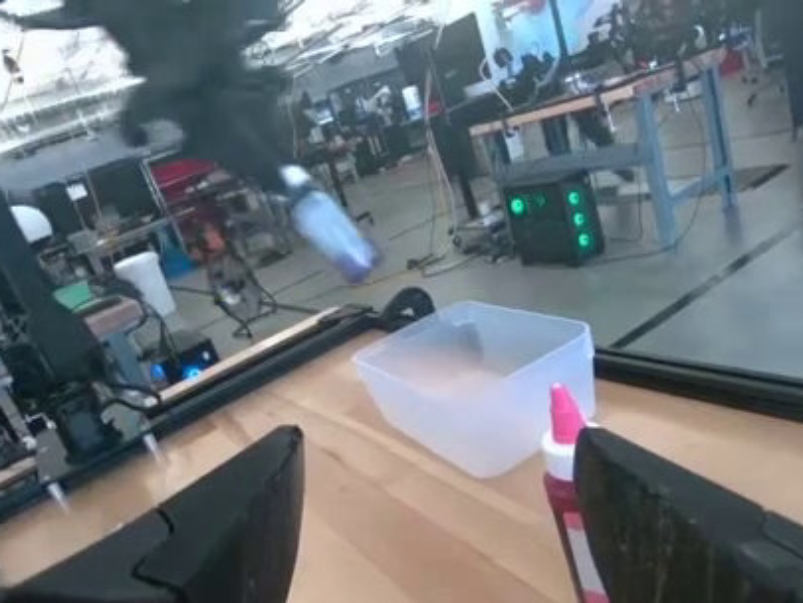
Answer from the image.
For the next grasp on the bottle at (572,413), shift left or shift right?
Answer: right
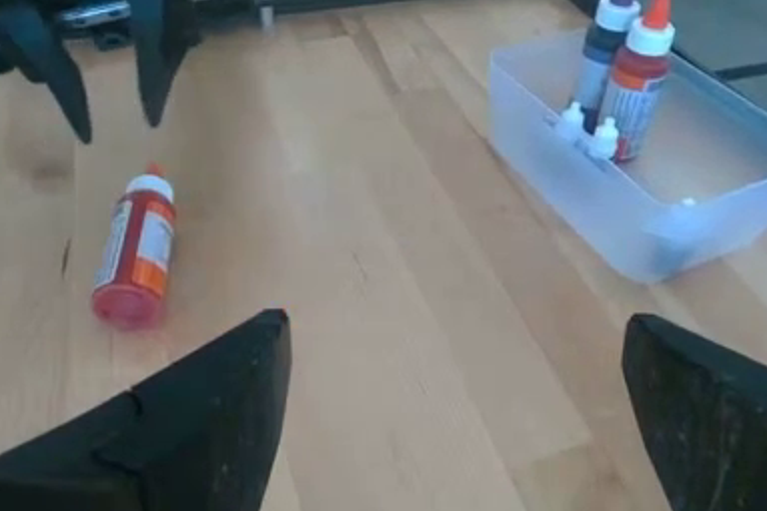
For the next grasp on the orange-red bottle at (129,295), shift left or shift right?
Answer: left
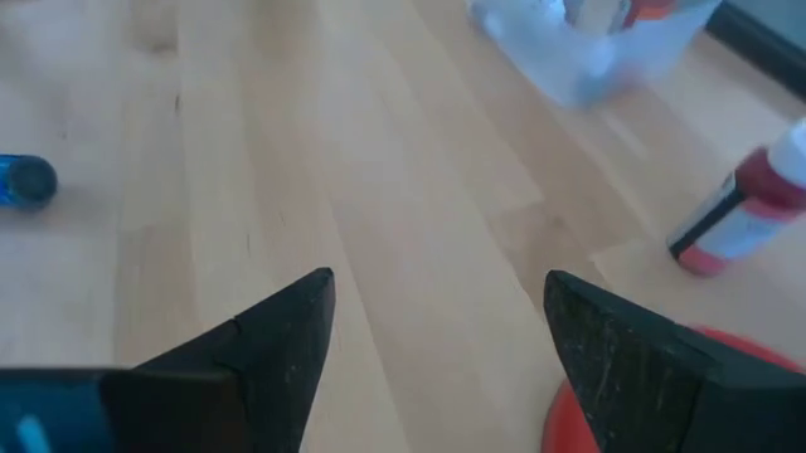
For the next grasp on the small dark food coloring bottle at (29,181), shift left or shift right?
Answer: left
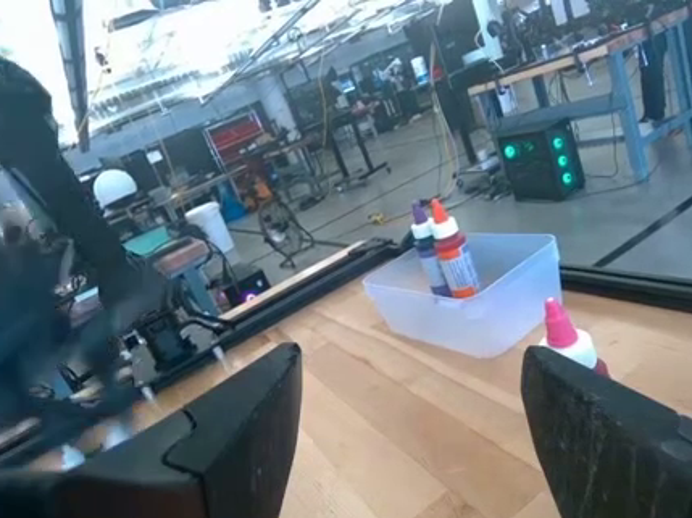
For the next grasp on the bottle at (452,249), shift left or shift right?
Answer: right
